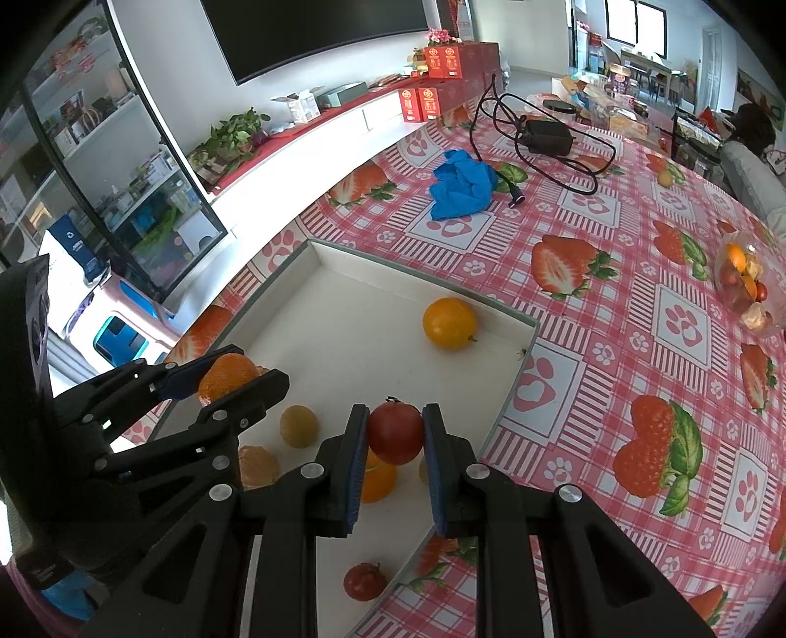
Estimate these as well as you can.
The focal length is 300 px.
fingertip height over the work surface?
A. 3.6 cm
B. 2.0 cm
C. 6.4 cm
C.

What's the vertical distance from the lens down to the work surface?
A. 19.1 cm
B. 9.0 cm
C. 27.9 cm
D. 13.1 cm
A.

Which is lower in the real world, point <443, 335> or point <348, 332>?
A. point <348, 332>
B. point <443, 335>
A.

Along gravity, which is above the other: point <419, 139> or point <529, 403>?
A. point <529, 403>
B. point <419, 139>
B.

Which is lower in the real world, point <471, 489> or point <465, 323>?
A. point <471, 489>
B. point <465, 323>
B.

